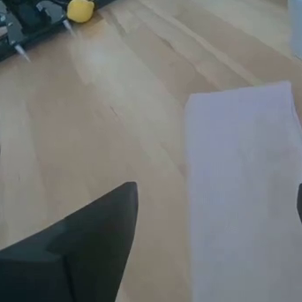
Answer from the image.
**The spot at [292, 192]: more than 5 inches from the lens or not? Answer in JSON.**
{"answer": true}

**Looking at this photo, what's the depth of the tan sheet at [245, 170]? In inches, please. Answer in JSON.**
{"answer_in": 9.8}

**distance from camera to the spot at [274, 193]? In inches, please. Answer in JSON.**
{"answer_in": 8.9}

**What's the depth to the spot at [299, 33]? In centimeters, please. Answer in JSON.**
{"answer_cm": 29.4}

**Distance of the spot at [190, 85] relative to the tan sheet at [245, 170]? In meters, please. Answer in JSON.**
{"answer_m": 0.156}

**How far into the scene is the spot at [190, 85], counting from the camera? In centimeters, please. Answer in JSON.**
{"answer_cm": 36.4}

